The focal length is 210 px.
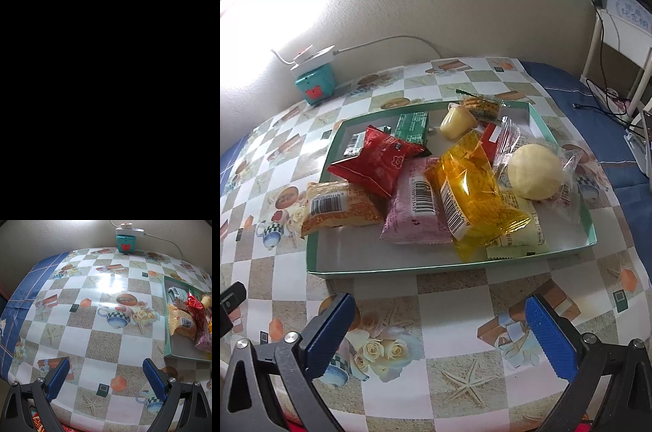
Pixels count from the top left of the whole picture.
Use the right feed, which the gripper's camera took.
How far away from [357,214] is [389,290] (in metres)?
0.080

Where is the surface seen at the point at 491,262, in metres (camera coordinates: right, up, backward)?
(0.046, -0.037, -0.159)

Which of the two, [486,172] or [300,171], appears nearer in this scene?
[486,172]

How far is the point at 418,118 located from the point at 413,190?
5.07 inches

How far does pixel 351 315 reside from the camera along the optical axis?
0.094 metres

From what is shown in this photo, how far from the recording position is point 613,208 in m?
0.197

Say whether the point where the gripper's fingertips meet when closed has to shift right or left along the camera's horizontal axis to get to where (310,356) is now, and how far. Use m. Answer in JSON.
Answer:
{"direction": "left", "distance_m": 0.052}

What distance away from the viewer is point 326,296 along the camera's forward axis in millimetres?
181

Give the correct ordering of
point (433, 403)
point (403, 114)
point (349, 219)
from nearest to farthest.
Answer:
point (433, 403) → point (349, 219) → point (403, 114)

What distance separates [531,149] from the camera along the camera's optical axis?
0.576ft

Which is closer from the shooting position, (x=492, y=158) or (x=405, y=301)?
(x=405, y=301)

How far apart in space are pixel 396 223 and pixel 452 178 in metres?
0.061

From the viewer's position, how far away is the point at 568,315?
149mm

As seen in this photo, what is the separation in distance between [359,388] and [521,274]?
19.3cm

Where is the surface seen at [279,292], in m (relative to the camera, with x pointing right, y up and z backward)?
(-0.195, -0.090, -0.185)

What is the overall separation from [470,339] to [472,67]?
0.501m

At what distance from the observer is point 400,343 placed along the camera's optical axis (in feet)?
0.507

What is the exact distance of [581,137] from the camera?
25.5 cm

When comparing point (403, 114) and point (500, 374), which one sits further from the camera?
point (403, 114)

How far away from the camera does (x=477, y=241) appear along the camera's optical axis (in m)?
0.160

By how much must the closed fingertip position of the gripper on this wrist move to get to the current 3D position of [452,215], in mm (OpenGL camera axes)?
(10, 49, -41)

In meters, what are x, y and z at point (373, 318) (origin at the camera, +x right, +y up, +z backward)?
(-0.060, -0.095, -0.169)

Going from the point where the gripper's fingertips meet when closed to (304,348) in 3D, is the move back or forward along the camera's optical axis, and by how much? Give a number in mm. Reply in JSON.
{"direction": "back", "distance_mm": 71}

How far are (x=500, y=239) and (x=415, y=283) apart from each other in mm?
86

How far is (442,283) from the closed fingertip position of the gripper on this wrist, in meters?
0.056

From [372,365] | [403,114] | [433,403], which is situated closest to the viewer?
[433,403]

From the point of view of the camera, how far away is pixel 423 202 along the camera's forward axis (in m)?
0.174
